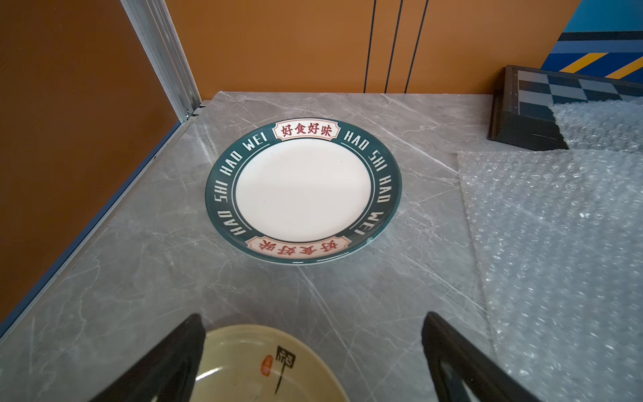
What planar move lines the claw up with the cream round ceramic plate near (x=258, y=364), no forward motion, in centimeters?

The planar move that aligns the end effector with the cream round ceramic plate near (x=258, y=364) is 3.6 centimeters to the left and 6.7 centimeters down.

Relative to my fingertips, how far to the side is the bubble wrap near (x=554, y=205), in centimeters?

Taken left-right from the claw, the bubble wrap near (x=554, y=205) is located 23.9 centimeters to the right.

Moving forward 1 centimeter along where it's aimed, does the hand stay short of the cream round ceramic plate near (x=258, y=364)?

yes

How far left/right must the TCP travel to sit in line with the black-and-grey checkerboard near (x=543, y=89), in centimeters?

The off-center distance of the black-and-grey checkerboard near (x=543, y=89) from the gripper centerline is 31.0 centimeters to the right.

